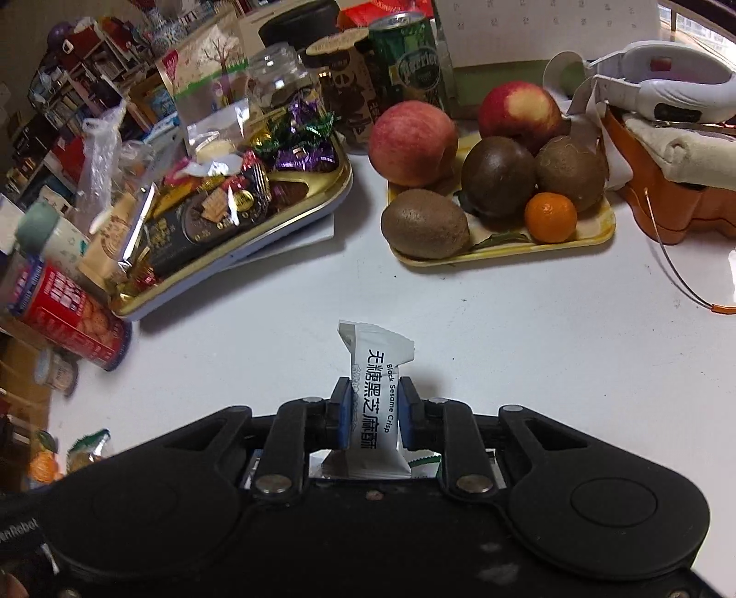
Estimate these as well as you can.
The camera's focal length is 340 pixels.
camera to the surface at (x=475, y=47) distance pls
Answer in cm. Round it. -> approx. 25 centimeters
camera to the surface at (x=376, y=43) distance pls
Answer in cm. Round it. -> approx. 24 centimeters
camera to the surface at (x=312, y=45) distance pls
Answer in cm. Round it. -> approx. 28 centimeters
